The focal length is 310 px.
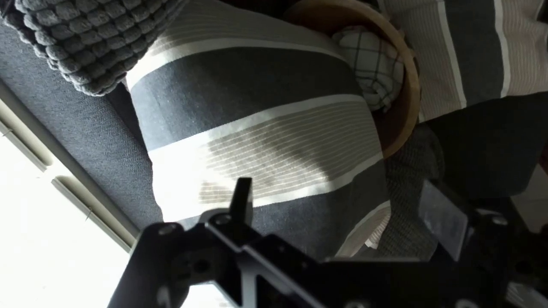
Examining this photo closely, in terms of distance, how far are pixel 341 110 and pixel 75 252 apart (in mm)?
553

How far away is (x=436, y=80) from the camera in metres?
0.599

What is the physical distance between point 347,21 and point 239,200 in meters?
0.514

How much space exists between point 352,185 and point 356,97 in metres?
0.155

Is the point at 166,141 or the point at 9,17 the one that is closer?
the point at 9,17

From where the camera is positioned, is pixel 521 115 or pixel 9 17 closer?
pixel 9 17

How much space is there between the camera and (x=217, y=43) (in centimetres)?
29.8

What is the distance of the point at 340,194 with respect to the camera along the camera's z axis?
312 mm

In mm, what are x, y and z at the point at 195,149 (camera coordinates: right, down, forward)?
(-78, -6, 302)

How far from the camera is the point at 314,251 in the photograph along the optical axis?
0.993ft

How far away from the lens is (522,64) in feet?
1.836

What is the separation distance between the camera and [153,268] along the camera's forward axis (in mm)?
89

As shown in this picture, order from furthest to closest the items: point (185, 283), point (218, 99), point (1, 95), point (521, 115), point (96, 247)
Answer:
point (521, 115) → point (96, 247) → point (1, 95) → point (218, 99) → point (185, 283)

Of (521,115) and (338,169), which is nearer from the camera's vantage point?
(338,169)

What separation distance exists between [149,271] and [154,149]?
0.264 m

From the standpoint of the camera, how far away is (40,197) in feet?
1.752

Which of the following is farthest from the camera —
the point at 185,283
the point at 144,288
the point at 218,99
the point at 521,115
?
the point at 521,115

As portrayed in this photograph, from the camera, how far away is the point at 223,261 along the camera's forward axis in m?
0.115

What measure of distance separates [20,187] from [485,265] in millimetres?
628

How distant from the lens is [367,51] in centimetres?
56.1

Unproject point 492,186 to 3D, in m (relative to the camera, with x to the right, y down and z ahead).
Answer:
(0.657, 0.093, 0.954)

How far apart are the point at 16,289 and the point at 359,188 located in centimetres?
54.4

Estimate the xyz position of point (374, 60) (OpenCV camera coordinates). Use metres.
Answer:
(0.175, -0.170, 0.561)
